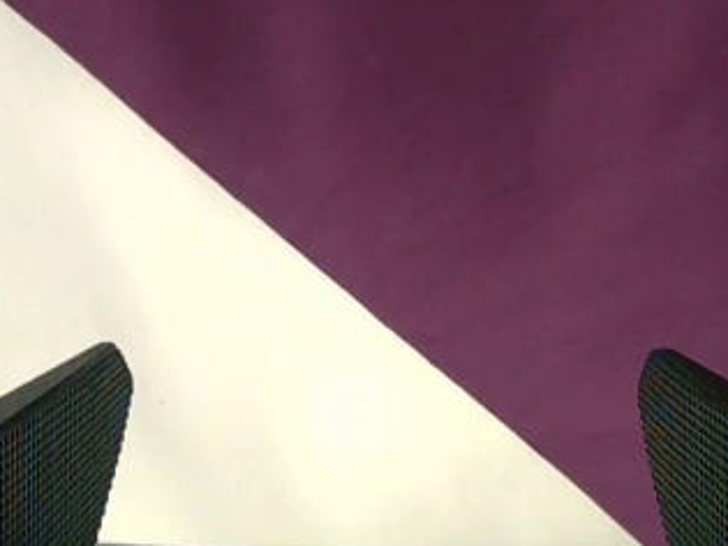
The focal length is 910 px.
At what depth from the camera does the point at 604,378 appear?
227mm

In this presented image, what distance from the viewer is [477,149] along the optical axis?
0.188 meters

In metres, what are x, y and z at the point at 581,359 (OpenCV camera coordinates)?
(0.054, 0.022, 0.225)

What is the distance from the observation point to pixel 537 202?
0.639ft

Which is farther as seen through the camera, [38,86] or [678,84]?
[38,86]

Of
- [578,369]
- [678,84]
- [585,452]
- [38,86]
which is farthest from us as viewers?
[585,452]

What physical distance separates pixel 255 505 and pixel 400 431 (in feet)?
0.220

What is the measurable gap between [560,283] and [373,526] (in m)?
0.123

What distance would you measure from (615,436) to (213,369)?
4.37 inches

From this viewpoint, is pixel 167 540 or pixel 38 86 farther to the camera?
pixel 167 540

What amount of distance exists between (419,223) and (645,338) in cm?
6.3

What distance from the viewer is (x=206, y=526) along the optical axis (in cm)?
31.0

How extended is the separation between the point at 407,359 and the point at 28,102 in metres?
0.111

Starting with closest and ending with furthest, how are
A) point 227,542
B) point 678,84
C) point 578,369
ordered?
point 678,84 → point 578,369 → point 227,542

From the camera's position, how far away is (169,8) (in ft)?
0.585

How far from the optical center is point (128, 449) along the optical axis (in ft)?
0.939

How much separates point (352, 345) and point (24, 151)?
0.093m

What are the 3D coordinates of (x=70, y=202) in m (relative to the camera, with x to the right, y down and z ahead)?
(-0.071, -0.017, 0.219)

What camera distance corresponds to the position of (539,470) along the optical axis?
10.21 inches

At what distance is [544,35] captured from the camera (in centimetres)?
16.9

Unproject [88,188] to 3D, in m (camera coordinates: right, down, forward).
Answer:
(-0.065, -0.020, 0.215)

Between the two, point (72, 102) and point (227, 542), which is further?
point (227, 542)

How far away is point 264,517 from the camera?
300 mm
